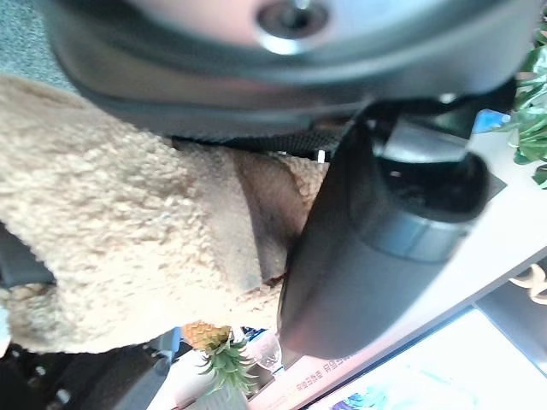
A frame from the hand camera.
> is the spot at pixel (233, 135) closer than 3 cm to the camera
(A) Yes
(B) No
B
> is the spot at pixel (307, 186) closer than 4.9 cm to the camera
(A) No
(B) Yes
A
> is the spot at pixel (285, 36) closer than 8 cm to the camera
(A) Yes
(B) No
A
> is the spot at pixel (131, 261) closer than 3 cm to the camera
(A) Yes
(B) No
B
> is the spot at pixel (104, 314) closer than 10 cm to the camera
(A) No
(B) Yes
B
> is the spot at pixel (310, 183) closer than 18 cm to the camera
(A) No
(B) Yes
B
